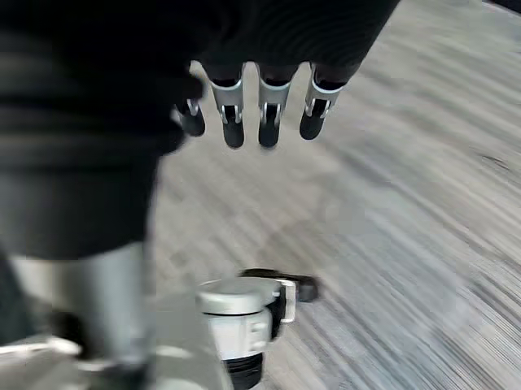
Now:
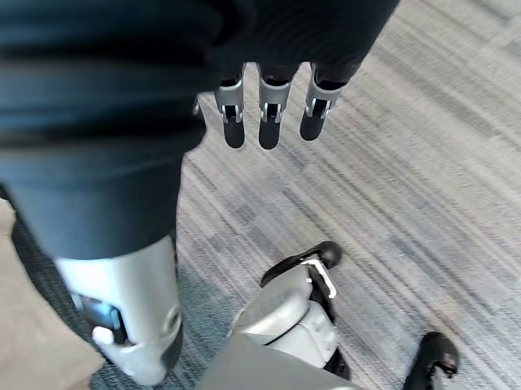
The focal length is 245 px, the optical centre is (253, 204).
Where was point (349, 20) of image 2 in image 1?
on the gripper
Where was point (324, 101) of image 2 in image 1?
on the gripper
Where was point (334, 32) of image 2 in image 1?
on the gripper
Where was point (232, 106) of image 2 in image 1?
on the gripper
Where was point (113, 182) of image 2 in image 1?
on the gripper
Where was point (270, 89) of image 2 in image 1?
on the gripper
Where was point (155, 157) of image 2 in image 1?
on the gripper
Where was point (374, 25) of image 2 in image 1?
on the gripper
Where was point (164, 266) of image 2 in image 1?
on the gripper
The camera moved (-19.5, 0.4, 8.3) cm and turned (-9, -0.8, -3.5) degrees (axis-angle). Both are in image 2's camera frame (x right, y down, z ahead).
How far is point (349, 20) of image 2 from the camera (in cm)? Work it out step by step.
Match in image 1: it moves with the camera, so can't triangulate
Depth by eye ≈ 6.2 cm
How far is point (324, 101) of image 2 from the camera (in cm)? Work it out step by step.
Match in image 1: it moves with the camera, so can't triangulate
Depth by eye ≈ 13.7 cm
